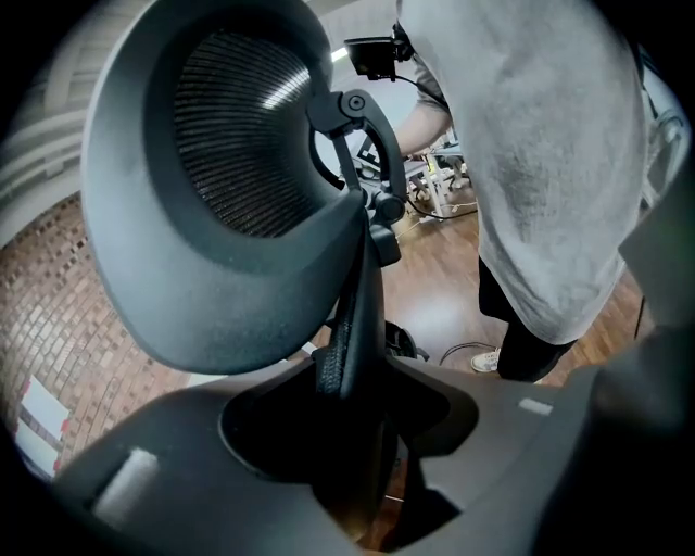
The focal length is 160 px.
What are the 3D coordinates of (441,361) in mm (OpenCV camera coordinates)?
(548, 486, 809)

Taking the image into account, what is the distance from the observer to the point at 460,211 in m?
1.684

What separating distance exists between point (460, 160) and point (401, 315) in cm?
247.4

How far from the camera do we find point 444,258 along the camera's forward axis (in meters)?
1.343

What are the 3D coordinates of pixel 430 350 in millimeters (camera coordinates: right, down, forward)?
(515, 450, 892)

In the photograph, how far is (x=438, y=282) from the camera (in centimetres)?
120.9

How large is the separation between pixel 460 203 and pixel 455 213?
0.279 m

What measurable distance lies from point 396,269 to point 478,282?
753mm

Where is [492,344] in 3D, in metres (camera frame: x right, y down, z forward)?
(0.810, 0.378, 0.694)

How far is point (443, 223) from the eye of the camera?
1712mm

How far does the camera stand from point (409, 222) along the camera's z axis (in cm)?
213.8

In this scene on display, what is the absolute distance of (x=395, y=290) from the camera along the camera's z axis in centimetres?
140.6

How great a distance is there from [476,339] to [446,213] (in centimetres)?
163.8

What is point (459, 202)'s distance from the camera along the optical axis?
1826mm

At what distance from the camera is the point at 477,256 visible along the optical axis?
1149 mm

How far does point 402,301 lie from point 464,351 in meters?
0.600

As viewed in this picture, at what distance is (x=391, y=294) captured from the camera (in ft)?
4.586
